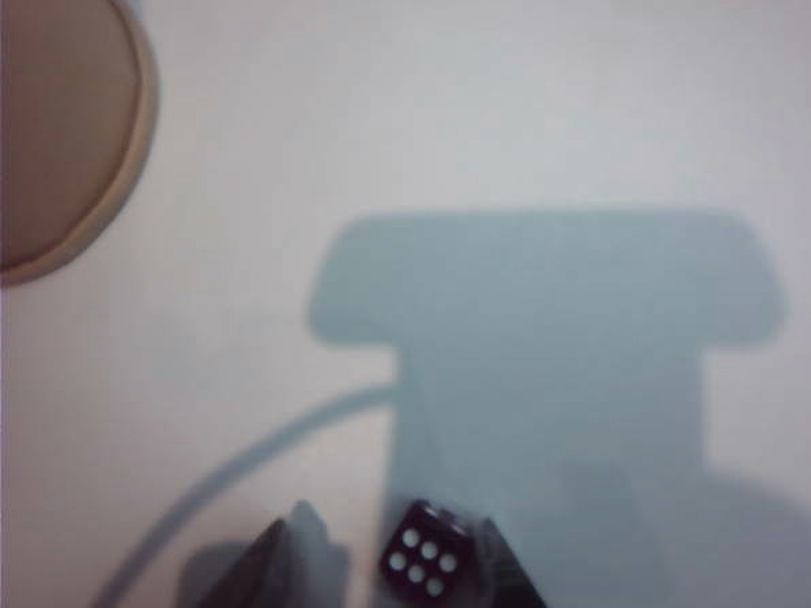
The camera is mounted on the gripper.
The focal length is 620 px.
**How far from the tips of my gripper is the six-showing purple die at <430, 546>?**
1.1 centimetres away.

